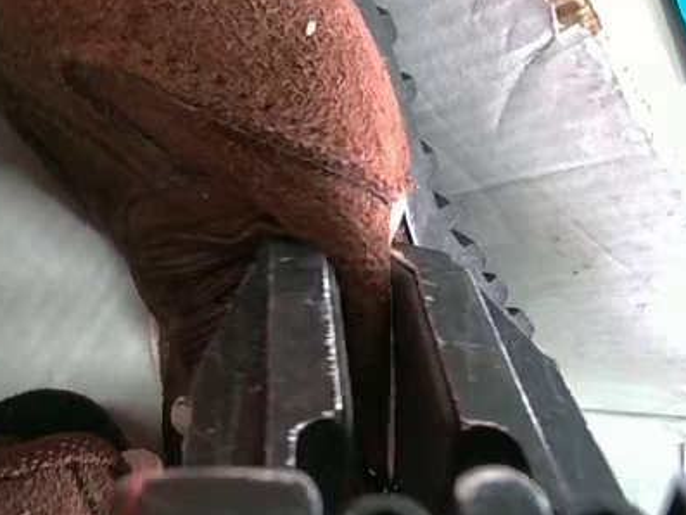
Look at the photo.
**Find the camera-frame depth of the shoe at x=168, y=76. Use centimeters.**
Close to 7.4 cm.

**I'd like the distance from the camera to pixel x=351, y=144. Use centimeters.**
About 7.9 cm.

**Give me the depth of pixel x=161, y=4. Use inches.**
I'd estimate 2.9 in.

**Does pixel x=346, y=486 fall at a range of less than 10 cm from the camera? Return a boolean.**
True

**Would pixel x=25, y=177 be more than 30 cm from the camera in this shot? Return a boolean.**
False

